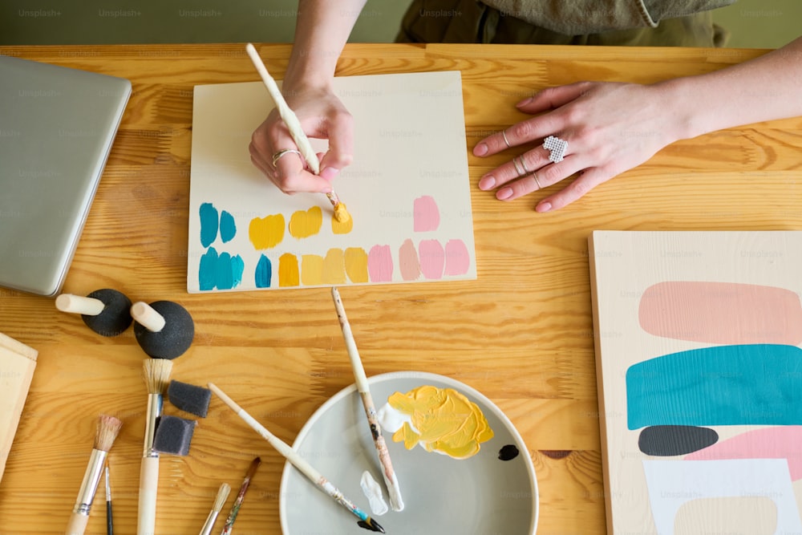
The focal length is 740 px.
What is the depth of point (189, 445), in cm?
74.2
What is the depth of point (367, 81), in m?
0.863
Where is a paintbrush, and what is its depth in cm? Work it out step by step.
Pixel: (368, 405)
Opposite edges: (333, 286), (400, 509)
Apparent size = √((400 - 333)² + (509 - 286)²) = 233 px
Real size ≈ 22.5 cm
Depth = focal length × real size / apparent size = 740 × 22.5 / 233 = 71.5 cm
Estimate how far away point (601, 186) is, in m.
0.824
